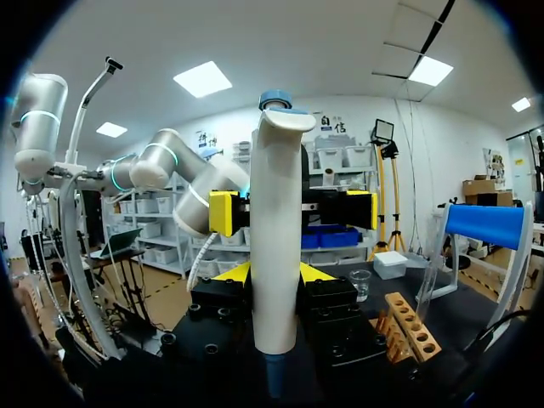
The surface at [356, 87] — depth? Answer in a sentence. By my estimate, the surface at [356, 87] is 2.07 metres from the camera.
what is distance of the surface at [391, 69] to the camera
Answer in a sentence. The surface at [391, 69] has a depth from the camera of 1.47 metres.
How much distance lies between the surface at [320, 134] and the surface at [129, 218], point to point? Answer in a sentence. A string stretched from the surface at [320, 134] to the surface at [129, 218] would measure 3.96 metres.
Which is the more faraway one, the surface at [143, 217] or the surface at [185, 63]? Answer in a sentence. For the surface at [143, 217] versus the surface at [185, 63], the deeper object is the surface at [143, 217].
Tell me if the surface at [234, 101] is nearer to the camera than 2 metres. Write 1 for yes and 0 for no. 0
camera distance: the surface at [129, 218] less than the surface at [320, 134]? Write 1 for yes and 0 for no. 0
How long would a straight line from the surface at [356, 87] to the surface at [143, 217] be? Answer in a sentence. The distance from the surface at [356, 87] to the surface at [143, 217] is 4.28 metres.
